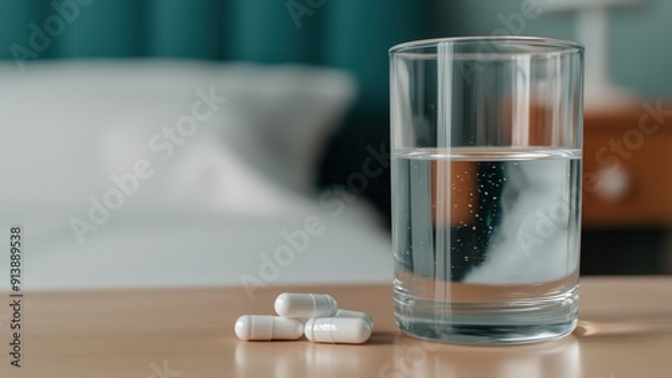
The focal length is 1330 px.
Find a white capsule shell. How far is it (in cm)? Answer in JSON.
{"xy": [338, 330], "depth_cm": 44.9}
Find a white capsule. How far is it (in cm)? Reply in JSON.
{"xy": [268, 328], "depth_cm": 45.8}
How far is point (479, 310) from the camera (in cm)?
43.3
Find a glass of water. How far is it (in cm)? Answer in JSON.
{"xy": [487, 187], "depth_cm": 43.1}
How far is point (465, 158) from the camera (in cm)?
43.1
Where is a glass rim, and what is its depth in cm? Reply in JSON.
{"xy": [492, 39], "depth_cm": 43.1}
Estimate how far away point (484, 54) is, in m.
0.430
